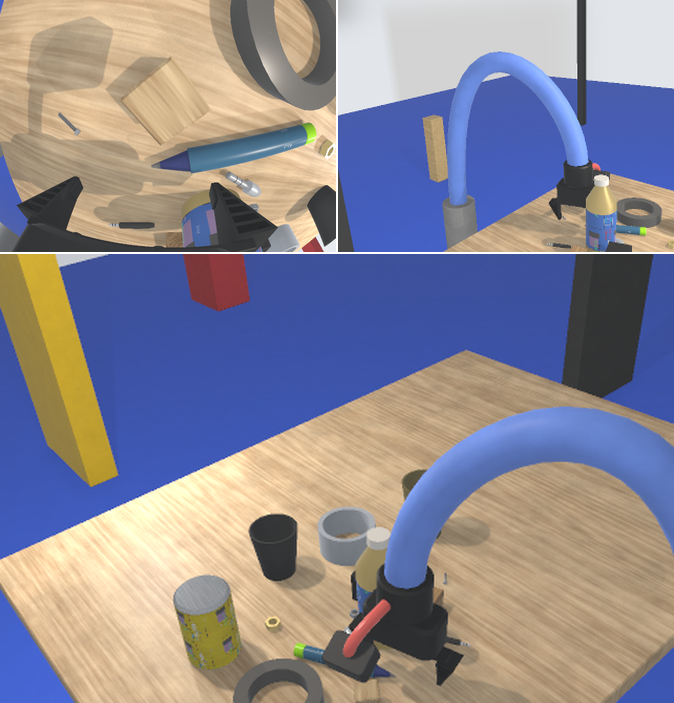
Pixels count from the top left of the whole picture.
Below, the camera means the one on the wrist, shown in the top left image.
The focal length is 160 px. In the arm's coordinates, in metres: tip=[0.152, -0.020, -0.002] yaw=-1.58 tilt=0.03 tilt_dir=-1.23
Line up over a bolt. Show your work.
Bolt: pixel (69, 124)
Going straight down, the gripper lands at: (144, 169)
Gap right in the image ≈ -0.055 m
Gap up in the image ≈ 0.041 m
Image right, in the arm's axes = (cos(yaw), sin(yaw)) = (cos(-1.58), sin(-1.58)) = (-0.009, -1.000)
Image up, in the arm's axes = (-sin(yaw), cos(yaw)) = (1.000, -0.009)
Move = gap right × image right + gap up × image up = -0.055 × (-0.009, -1.000) + 0.041 × (1.000, -0.009) = (0.041, 0.055) m
Goal = tip + move = (0.152, -0.020) + (0.041, 0.055) = (0.193, 0.035) m
Distance to move = √(0.041² + 0.055²) = 0.069 m
Lined up already (within 0.02 m)? 0.069 ≥ 0.02, so no
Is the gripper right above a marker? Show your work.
Marker: pixel (239, 149)
Going straight down, the gripper lands at: (144, 169)
Gap right in the image ≈ 0.068 m
Gap up in the image ≈ 0.027 m
Image right, in the arm's axes = (cos(yaw), sin(yaw)) = (cos(-1.58), sin(-1.58)) = (-0.009, -1.000)
Image up, in the arm's axes = (-sin(yaw), cos(yaw)) = (1.000, -0.009)
Move = gap right × image right + gap up × image up = 0.068 × (-0.009, -1.000) + 0.027 × (1.000, -0.009) = (0.026, -0.068) m
Goal = tip + move = (0.152, -0.020) + (0.026, -0.068) = (0.178, -0.088) m
Distance to move = √(0.026² + (-0.068)²) = 0.073 m
Lined up (within 0.02 m)? 0.073 ≥ 0.02, so no
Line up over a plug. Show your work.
Plug: pixel (134, 225)
Going straight down, the gripper lands at: (144, 169)
Gap right in the image ≈ -0.020 m
Gap up in the image ≈ -0.080 m
Image right, in the arm's axes = (cos(yaw), sin(yaw)) = (cos(-1.58), sin(-1.58)) = (-0.009, -1.000)
Image up, in the arm's axes = (-sin(yaw), cos(yaw)) = (1.000, -0.009)
Move = gap right × image right + gap up × image up = -0.020 × (-0.009, -1.000) + (-0.080) × (1.000, -0.009) = (-0.080, 0.021) m
Goal = tip + move = (0.152, -0.020) + (-0.080, 0.021) = (0.072, 0.001) m
Distance to move = √((-0.080)² + 0.021²) = 0.083 m
Lined up already (within 0.02 m)? 0.083 ≥ 0.02, so no
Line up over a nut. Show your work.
Nut: pixel (255, 206)
Going straight down, the gripper lands at: (144, 169)
Gap right in the image ≈ 0.116 m
Gap up in the image ≈ -0.061 m
Image right, in the arm's axes = (cos(yaw), sin(yaw)) = (cos(-1.58), sin(-1.58)) = (-0.009, -1.000)
Image up, in the arm's axes = (-sin(yaw), cos(yaw)) = (1.000, -0.009)
Move = gap right × image right + gap up × image up = 0.116 × (-0.009, -1.000) + (-0.061) × (1.000, -0.009) = (-0.062, -0.115) m
Goal = tip + move = (0.152, -0.020) + (-0.062, -0.115) = (0.090, -0.135) m
Distance to move = √((-0.062)² + (-0.115)²) = 0.131 m
Lined up already (within 0.02 m)? 0.131 ≥ 0.02, so no
